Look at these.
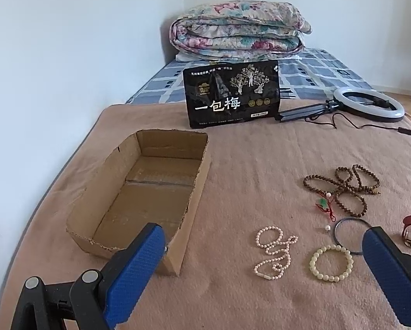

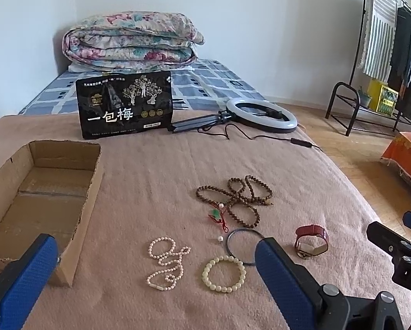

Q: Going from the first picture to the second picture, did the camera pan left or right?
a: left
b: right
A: b
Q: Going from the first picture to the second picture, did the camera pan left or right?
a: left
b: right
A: b
